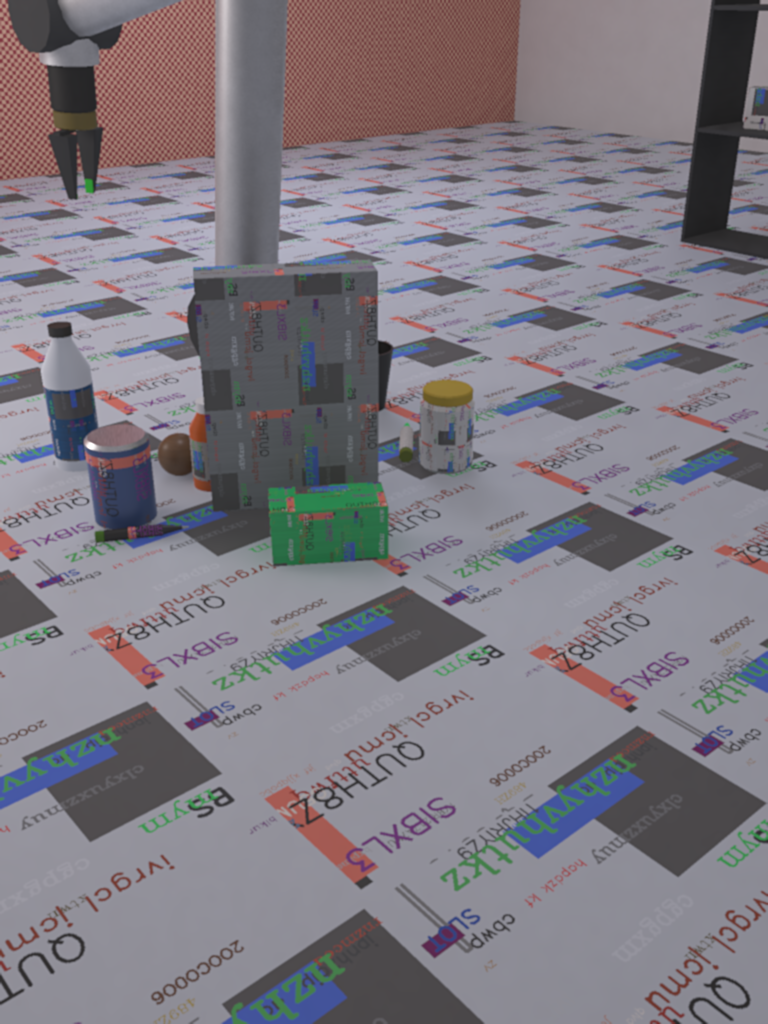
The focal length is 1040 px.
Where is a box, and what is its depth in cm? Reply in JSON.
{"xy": [328, 523], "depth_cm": 114.4}
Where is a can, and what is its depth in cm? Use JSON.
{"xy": [121, 476], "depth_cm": 119.8}
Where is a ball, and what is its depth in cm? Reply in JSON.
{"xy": [175, 454], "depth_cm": 133.5}
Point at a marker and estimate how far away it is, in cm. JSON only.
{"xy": [406, 443], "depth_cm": 142.0}
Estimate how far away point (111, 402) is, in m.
1.609
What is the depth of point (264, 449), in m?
1.252
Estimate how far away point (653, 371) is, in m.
1.733
